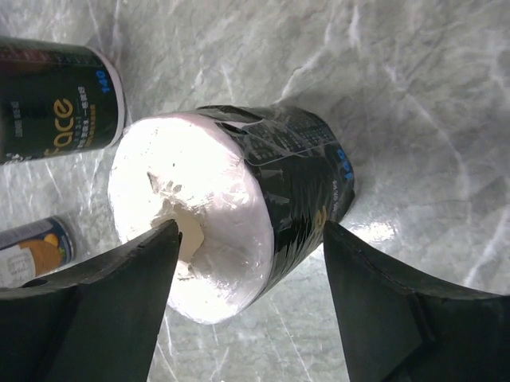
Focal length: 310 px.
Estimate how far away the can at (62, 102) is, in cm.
26.4
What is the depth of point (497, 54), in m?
0.147
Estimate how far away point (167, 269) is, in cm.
12.9
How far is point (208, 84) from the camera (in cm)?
24.1
